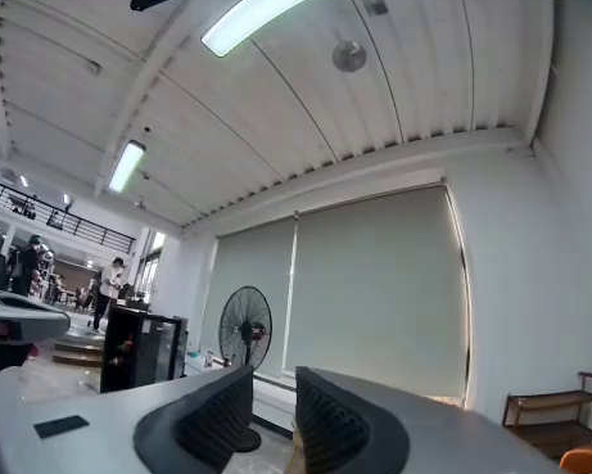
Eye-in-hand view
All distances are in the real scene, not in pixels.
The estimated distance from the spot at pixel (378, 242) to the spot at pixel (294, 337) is 4.4 feet.
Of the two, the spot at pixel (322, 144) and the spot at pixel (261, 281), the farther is the spot at pixel (261, 281).
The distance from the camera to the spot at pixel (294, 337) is 6.3 feet.
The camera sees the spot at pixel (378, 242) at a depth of 6.4 feet.
